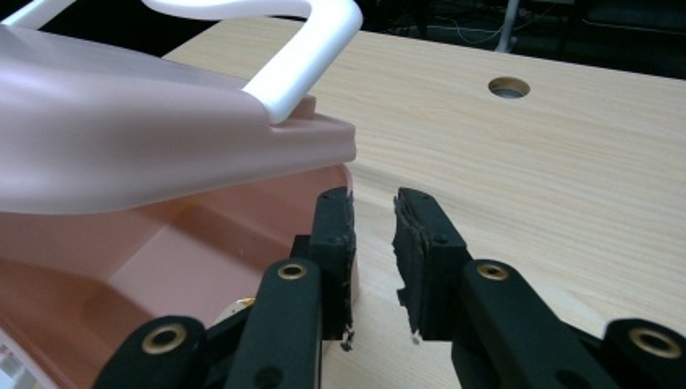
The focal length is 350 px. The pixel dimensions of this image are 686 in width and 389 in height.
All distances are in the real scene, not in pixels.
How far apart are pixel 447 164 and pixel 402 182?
5.3 centimetres

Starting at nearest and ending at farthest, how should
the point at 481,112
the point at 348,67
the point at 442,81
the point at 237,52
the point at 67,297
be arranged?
the point at 67,297
the point at 481,112
the point at 442,81
the point at 348,67
the point at 237,52

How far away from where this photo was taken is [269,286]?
0.066 meters

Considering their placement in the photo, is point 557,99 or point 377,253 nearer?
point 377,253

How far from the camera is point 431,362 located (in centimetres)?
24.5

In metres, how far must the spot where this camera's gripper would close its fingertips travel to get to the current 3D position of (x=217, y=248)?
0.248

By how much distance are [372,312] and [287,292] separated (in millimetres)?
224

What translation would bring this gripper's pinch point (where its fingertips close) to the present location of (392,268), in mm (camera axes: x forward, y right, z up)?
(183, 33, -56)

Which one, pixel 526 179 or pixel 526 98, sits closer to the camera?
pixel 526 179

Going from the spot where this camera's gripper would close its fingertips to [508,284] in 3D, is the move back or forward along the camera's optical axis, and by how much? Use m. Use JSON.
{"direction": "back", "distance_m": 0.046}

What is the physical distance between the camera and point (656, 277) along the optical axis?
0.875ft

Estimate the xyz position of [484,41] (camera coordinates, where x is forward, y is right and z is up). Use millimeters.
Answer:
(1735, 705, 756)

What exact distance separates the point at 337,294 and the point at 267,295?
0.057 feet

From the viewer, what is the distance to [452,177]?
35.5 cm

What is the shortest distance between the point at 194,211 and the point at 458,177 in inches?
10.55

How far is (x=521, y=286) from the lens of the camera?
66 mm

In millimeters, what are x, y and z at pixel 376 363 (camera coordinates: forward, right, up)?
(248, 24, -120)

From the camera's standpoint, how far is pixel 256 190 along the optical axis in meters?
0.296

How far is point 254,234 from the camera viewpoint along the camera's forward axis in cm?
32.9

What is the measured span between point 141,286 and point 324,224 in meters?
0.288

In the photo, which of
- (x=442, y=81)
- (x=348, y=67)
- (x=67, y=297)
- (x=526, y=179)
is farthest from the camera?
(x=348, y=67)

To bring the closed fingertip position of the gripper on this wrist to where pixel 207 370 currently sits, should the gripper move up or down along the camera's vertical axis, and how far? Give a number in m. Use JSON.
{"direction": "down", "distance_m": 0.022}

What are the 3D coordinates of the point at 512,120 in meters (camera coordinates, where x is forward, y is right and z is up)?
(0.402, 0.195, 0.084)

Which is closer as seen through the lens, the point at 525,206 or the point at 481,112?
the point at 525,206

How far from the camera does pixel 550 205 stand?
0.320 meters

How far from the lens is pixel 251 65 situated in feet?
1.800

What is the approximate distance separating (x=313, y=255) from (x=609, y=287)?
0.946 ft
